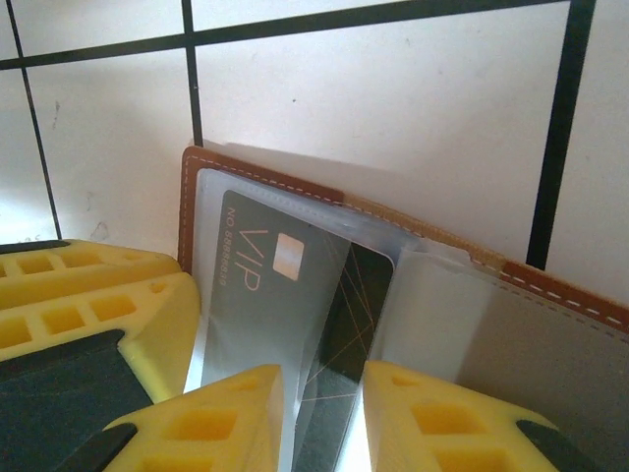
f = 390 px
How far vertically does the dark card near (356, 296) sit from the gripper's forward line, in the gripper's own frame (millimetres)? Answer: 20 mm up
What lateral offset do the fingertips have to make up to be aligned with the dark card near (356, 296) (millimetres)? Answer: 8 mm right
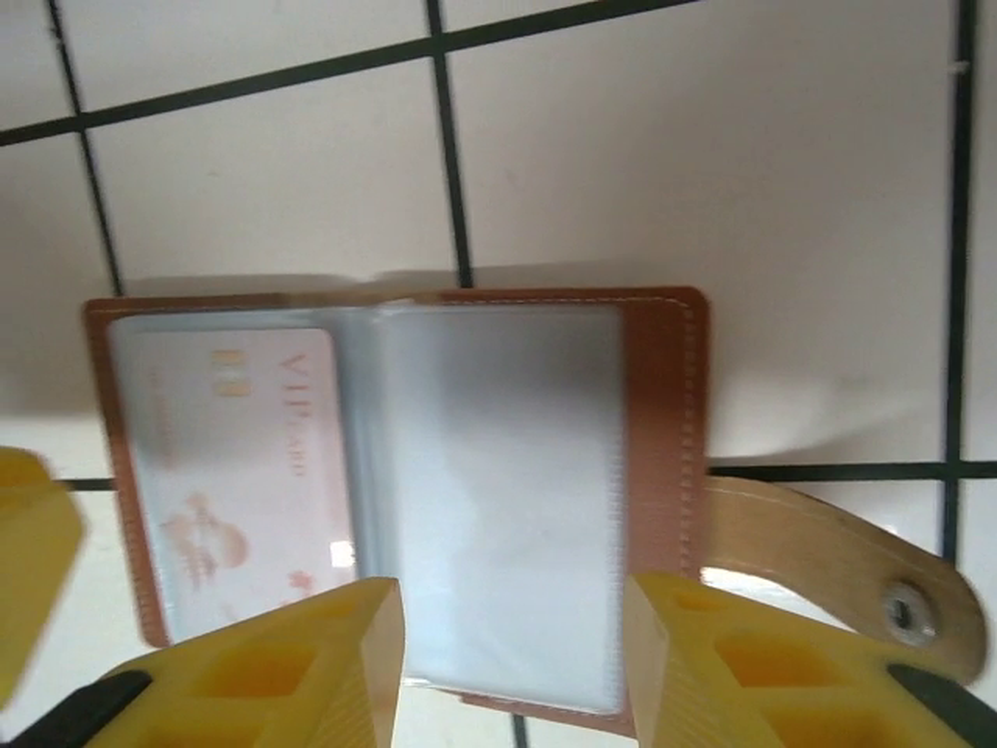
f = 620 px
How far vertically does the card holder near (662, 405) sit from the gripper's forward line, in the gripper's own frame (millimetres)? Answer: 9 mm up
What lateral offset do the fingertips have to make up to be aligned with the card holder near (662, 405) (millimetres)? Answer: 33 mm right
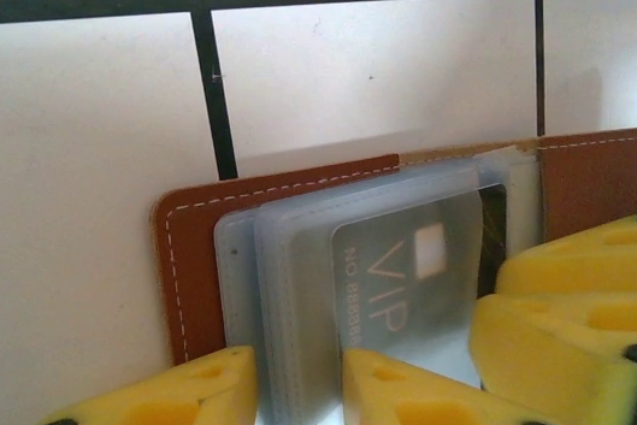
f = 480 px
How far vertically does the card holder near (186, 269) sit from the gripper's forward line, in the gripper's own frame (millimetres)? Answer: 21 mm up
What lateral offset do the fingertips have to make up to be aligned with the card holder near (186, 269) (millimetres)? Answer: 21 mm left
